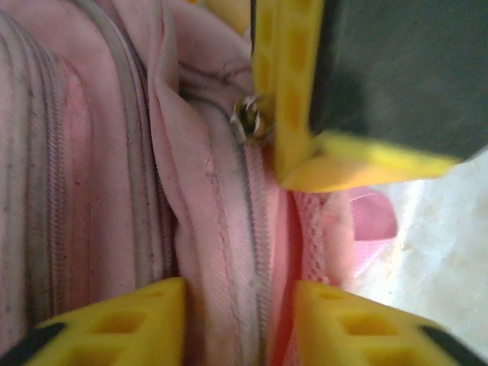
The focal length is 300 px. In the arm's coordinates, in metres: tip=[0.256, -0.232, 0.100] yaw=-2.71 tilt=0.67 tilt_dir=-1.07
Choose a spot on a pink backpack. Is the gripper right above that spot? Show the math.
Pink backpack: at (133, 188)
Going straight down, the gripper lands at: (241, 295)
Offset right in the picture ≈ -0.036 m
Offset up in the picture ≈ 0.033 m
Picture right, in the arm's axes = (cos(yaw), sin(yaw)) = (cos(-2.71), sin(-2.71)) = (-0.908, -0.418)
Picture up, in the arm's axes = (-sin(yaw), cos(yaw)) = (0.418, -0.908)
Move = offset right × picture right + offset up × picture up = -0.036 × (-0.908, -0.418) + 0.033 × (0.418, -0.908) = (0.046, -0.015) m
Goal = tip + move = (0.256, -0.232) + (0.046, -0.015) = (0.302, -0.247) m
Distance to move = √(0.046² + (-0.015)²) = 0.048 m
Lined up (within 0.02 m)? 0.048 ≥ 0.02, so no
